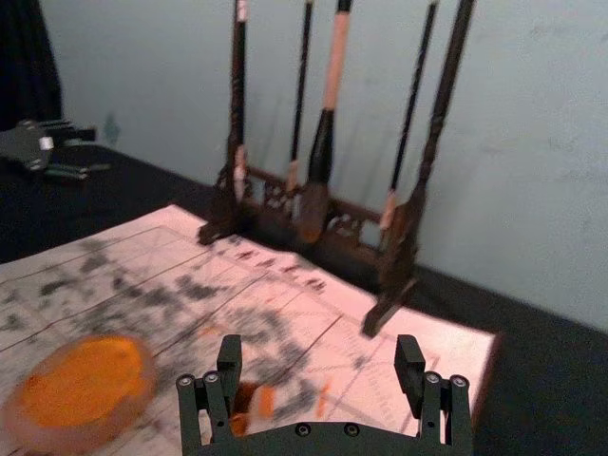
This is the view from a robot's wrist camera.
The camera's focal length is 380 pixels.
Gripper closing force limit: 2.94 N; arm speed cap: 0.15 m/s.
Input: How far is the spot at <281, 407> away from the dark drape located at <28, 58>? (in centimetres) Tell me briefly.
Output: Just about 96.9 cm.
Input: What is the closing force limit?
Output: 2.94 N
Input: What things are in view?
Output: A dark wooden rack holding brushes, a printed paper sheet, a round orange item, a dark table and gripper fingers are in view.
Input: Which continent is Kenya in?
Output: Kenya is in Africa.
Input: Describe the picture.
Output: A gripper's fingers reach over a dark table with a printed sheet, a round orange item and a dark rack of brushes against a pale blue wall.
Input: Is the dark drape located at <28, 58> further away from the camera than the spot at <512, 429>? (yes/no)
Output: yes
